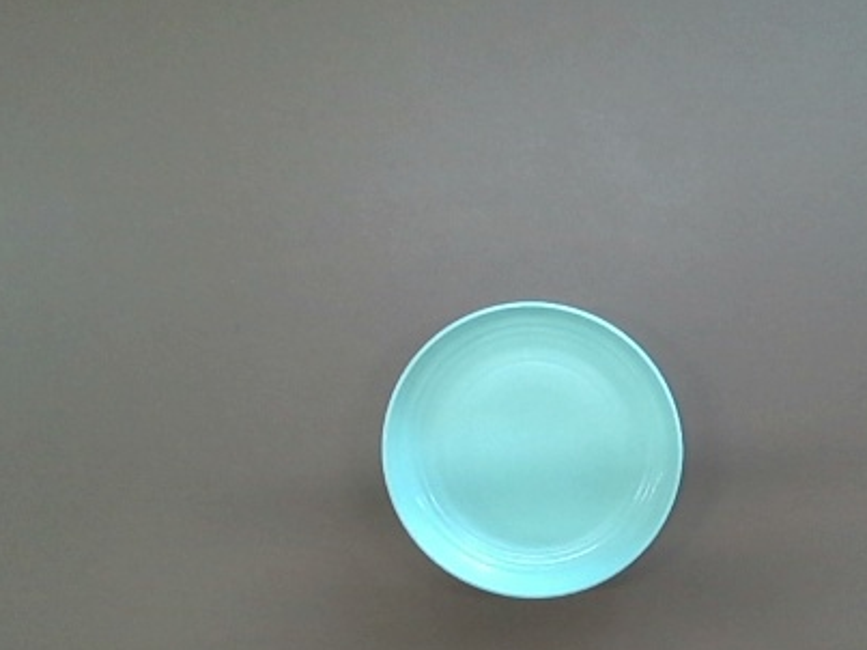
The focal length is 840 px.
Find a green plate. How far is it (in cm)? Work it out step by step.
Position in the image: (532, 450)
Opposite edges: (381, 449), (683, 449)
Span in pixels = 683 − 381 = 302 px
True span ≈ 19.8 cm
Depth = focal length × true span / span in pixels = 840 × 19.8 / 302 = 55.1 cm
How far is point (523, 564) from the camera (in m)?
0.57
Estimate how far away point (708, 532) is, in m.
0.58
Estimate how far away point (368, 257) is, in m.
0.56
